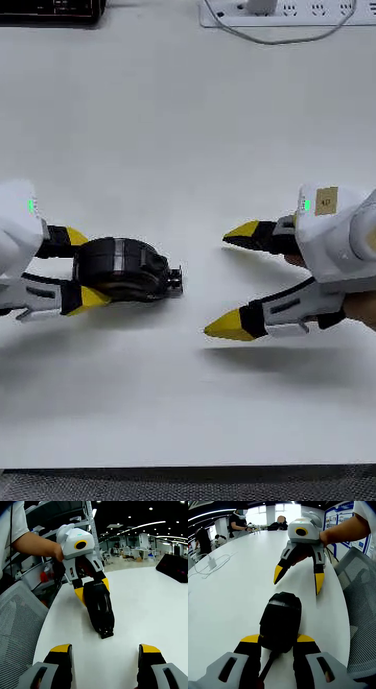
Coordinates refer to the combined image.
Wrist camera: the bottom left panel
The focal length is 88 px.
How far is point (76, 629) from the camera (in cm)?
18.1
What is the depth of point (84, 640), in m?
0.156
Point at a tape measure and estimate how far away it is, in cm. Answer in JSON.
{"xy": [100, 606], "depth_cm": 14.9}
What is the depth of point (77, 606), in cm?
25.5
